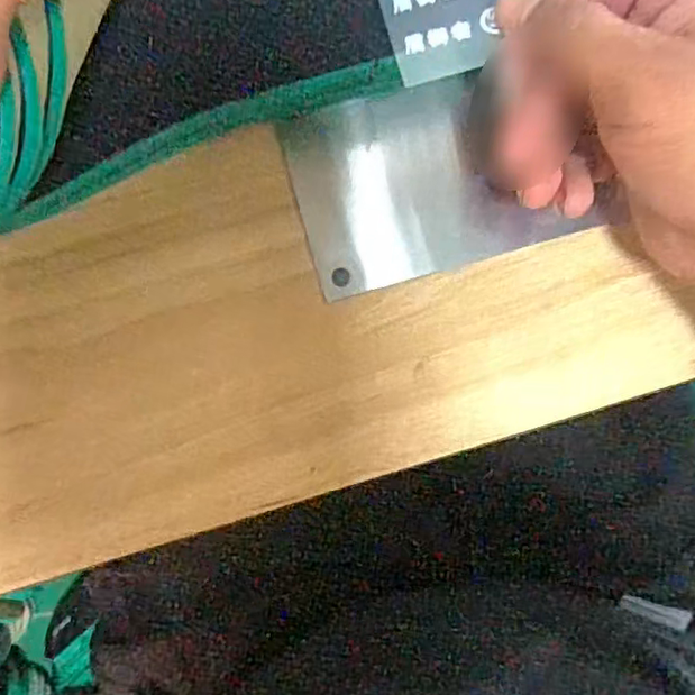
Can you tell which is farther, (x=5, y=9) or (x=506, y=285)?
(x=506, y=285)

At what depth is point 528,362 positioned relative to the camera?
0.269 meters

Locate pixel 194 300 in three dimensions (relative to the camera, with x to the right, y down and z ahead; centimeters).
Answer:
(-5.8, -1.8, 26.6)

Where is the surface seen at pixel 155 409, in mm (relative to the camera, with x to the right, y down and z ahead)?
(-72, 23, 261)

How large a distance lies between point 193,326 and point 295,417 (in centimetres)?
5.2

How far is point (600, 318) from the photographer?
0.271 m

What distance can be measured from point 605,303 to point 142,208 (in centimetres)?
18.1

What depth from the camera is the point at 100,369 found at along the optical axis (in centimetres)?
26.4

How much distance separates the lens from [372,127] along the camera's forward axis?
273 mm

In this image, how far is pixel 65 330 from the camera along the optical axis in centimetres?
26.5

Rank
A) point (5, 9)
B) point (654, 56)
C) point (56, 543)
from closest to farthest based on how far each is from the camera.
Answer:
point (5, 9), point (654, 56), point (56, 543)

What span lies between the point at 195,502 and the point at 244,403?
4.1cm

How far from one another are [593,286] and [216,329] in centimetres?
14.5

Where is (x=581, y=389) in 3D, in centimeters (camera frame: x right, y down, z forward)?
(8.9, 1.6, 27.0)

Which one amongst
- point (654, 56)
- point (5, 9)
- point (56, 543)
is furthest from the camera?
point (56, 543)

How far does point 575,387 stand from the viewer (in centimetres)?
26.9

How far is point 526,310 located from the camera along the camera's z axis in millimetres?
270

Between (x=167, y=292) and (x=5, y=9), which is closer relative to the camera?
(x=5, y=9)

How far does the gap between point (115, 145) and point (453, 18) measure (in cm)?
12.3

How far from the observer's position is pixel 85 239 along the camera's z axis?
0.267m

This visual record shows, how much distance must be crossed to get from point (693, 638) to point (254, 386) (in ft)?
1.109

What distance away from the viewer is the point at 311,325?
266mm

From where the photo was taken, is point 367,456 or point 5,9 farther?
point 367,456
